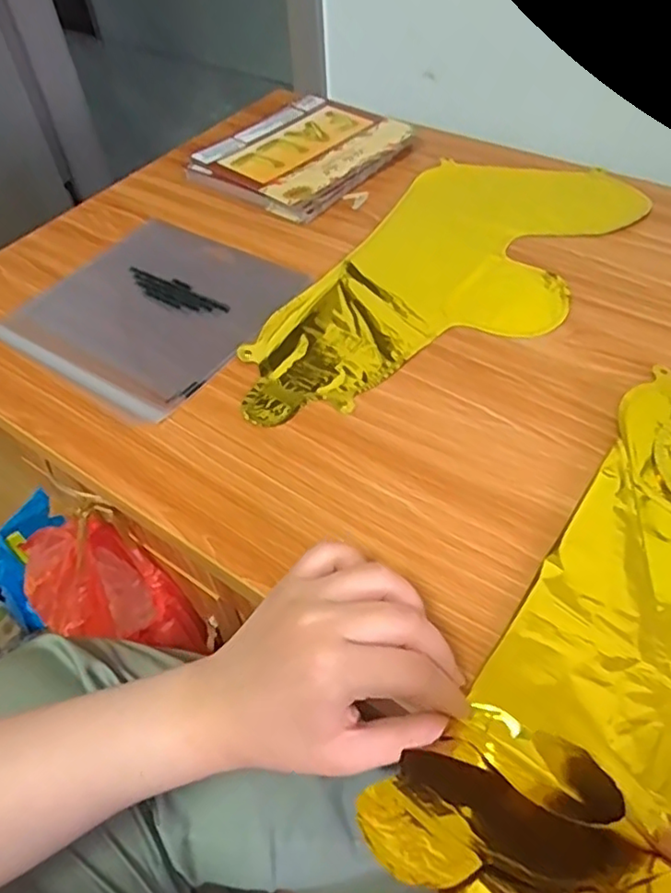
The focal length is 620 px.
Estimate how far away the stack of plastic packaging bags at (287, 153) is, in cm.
65.1
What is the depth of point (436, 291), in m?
0.510
